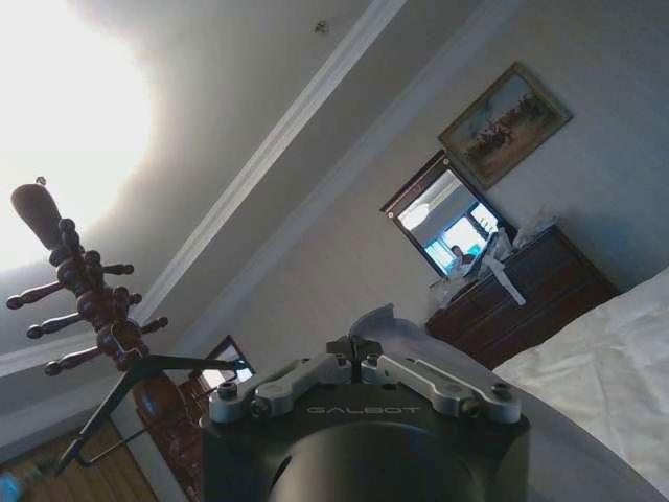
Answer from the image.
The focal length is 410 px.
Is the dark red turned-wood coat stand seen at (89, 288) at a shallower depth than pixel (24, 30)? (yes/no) Yes.
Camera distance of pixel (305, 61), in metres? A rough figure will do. Around 2.59 m.
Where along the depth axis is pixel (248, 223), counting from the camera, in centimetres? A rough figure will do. Around 363 cm.
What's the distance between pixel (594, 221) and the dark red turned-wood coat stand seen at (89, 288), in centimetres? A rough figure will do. Around 329 cm.
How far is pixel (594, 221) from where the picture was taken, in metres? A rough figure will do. Around 3.01 m.
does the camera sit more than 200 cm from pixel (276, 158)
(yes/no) Yes.
